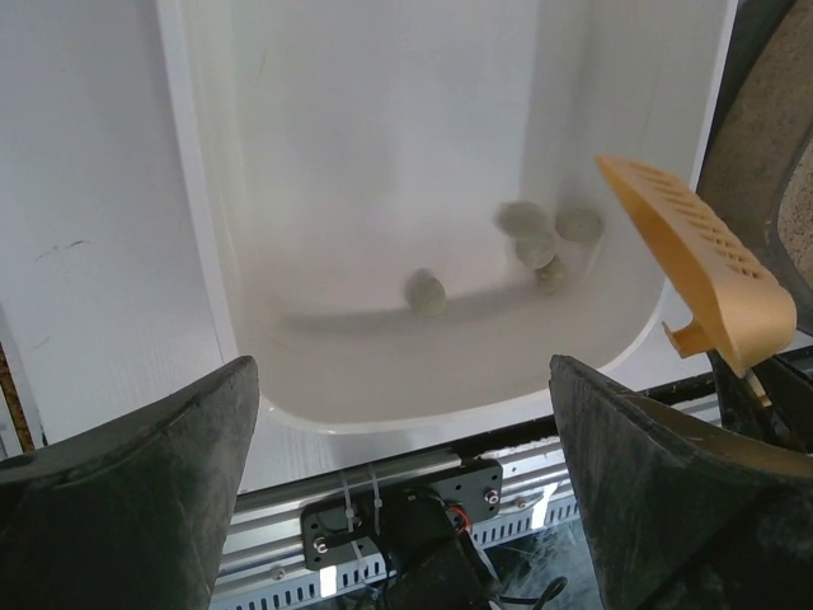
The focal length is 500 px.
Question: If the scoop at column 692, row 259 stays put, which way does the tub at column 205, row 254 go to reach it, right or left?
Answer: Right.

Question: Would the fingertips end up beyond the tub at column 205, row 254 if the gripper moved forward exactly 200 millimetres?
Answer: Yes.

